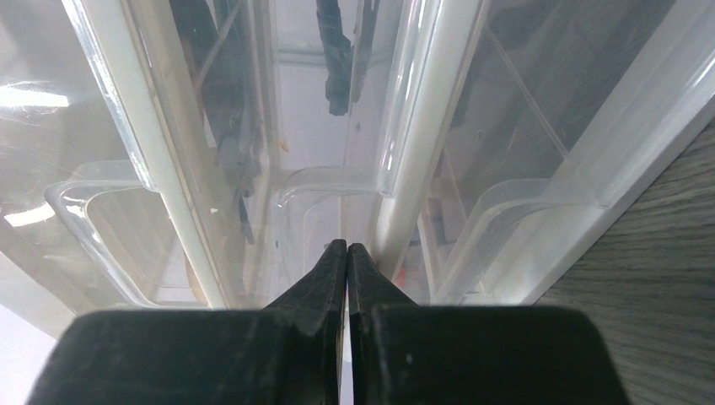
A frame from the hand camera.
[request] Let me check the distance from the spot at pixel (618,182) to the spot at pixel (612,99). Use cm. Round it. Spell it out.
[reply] Three centimetres
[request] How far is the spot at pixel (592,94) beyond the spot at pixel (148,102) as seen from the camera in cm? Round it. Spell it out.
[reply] Four centimetres
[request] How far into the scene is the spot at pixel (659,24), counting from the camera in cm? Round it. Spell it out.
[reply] Ten centimetres
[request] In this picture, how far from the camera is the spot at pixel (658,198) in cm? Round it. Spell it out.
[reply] Ten centimetres
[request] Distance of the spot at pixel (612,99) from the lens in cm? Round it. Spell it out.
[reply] Eleven centimetres
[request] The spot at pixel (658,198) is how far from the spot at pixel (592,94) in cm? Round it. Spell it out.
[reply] Four centimetres
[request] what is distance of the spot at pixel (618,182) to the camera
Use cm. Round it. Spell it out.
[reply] Eleven centimetres
